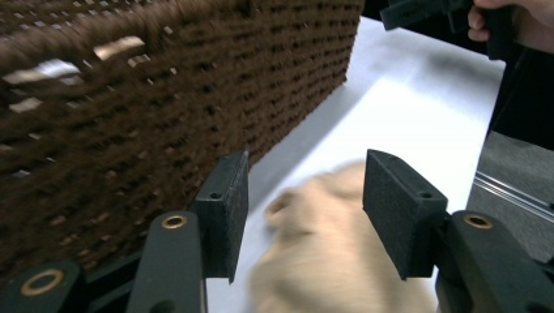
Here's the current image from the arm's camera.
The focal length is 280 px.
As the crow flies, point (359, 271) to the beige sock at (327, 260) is 0.017 m.
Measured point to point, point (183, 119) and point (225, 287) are 0.093 m apart.
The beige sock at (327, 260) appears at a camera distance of 0.151 m.
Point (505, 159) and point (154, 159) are 1.581 m apart.
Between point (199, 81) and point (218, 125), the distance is 0.032 m.
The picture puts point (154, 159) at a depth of 0.126 m.
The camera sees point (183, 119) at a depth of 0.128 m.
